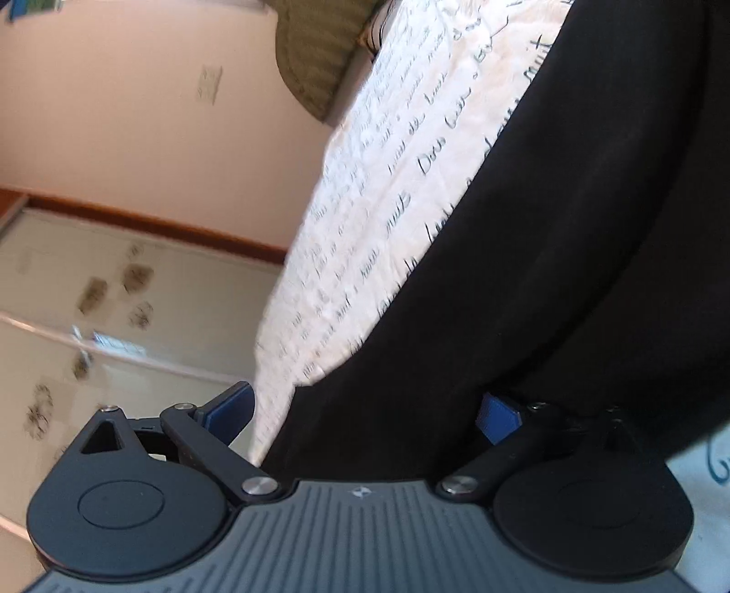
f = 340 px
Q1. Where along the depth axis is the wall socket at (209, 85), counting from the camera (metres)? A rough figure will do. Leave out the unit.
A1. 1.12

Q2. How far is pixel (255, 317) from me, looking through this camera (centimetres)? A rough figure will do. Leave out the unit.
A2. 150

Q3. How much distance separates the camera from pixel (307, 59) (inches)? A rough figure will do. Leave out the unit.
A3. 42

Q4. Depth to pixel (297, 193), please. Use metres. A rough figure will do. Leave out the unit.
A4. 1.60

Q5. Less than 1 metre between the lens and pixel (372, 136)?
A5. Yes

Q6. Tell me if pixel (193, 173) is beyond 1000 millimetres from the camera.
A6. Yes

